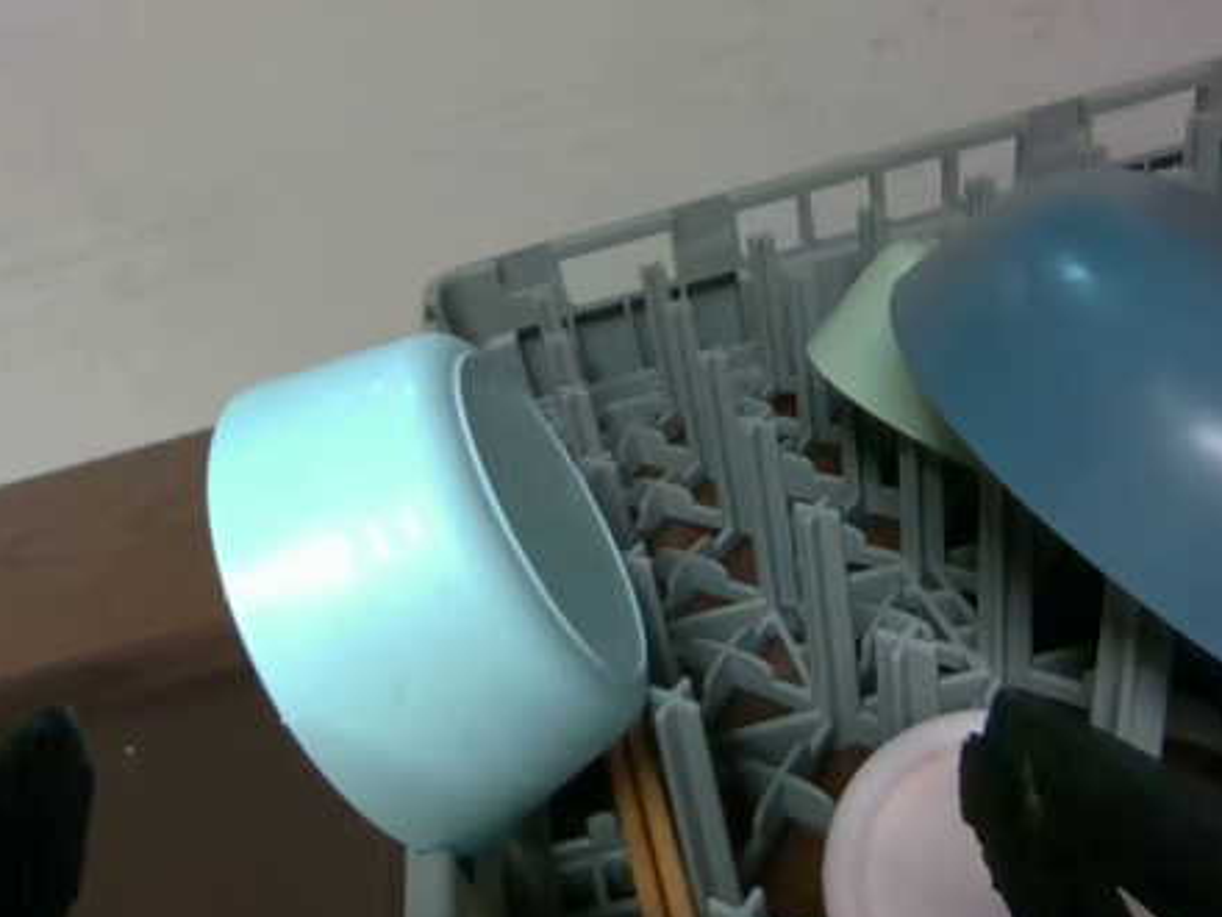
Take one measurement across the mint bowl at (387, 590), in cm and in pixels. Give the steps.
Actual size ≈ 10.1 cm
Edges: (326, 364), (526, 810)
Apparent size = √((526 - 326)² + (810 - 364)²) = 489 px
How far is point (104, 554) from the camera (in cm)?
52.0
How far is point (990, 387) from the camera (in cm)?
19.7
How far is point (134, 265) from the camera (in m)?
0.578
